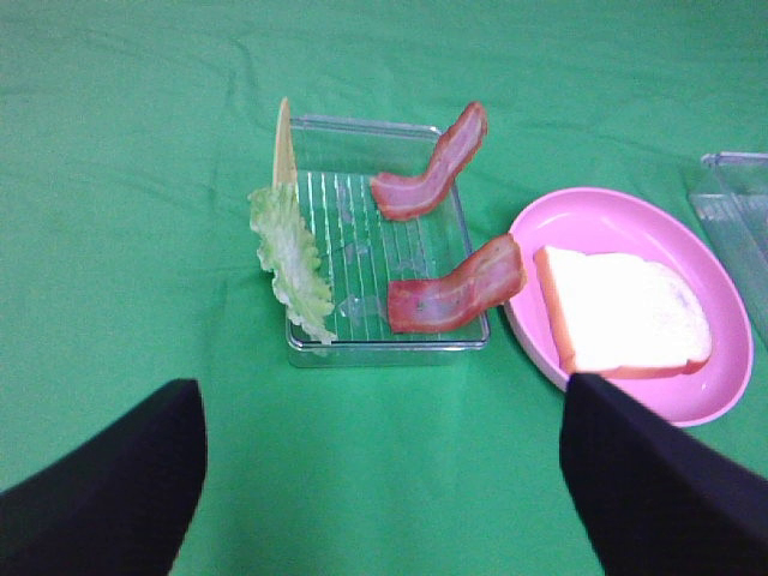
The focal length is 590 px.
the pink plate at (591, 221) approach depth from the fingertips (cm) = 39.7
required lateral move for the pink plate = right
